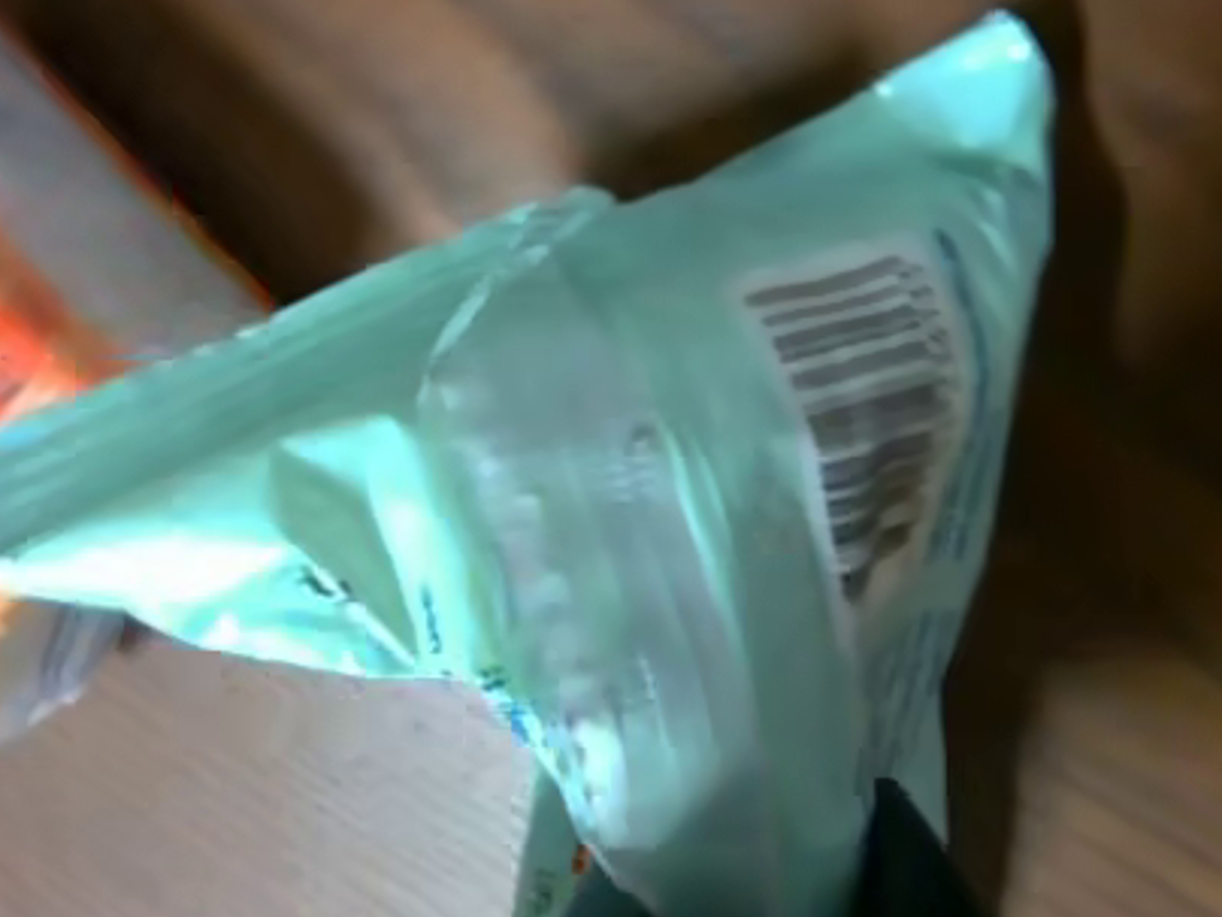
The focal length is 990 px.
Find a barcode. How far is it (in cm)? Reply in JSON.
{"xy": [857, 316], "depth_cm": 7.0}
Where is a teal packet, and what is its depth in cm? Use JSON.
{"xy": [582, 470], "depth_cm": 6.4}
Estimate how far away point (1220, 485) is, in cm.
9.2
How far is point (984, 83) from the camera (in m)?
0.079
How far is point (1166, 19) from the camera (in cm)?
7.8
